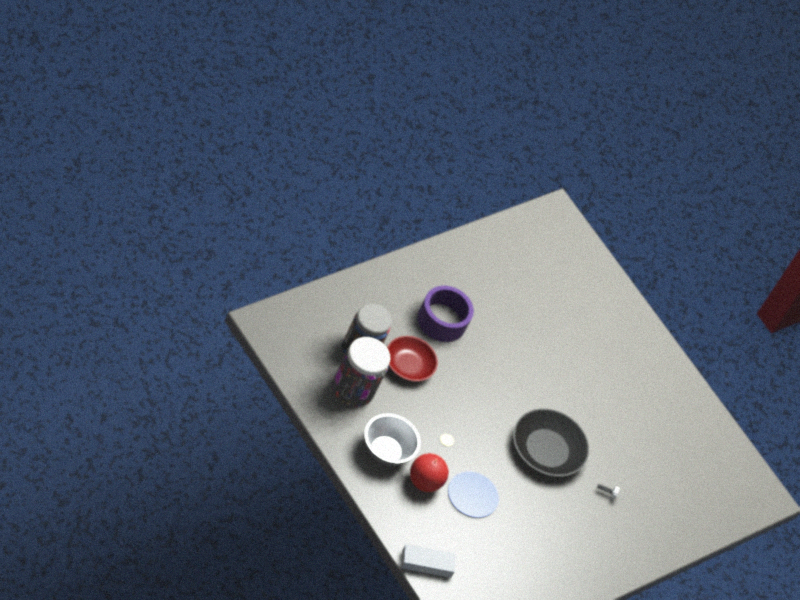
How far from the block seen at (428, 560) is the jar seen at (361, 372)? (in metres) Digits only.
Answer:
0.35
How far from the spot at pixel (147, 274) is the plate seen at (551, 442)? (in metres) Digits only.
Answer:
1.33
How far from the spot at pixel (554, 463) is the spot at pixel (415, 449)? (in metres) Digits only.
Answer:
0.27
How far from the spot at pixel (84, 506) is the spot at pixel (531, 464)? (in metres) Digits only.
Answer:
1.12
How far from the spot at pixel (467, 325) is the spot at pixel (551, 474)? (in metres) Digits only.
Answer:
0.33
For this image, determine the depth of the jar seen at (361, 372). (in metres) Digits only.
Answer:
4.87
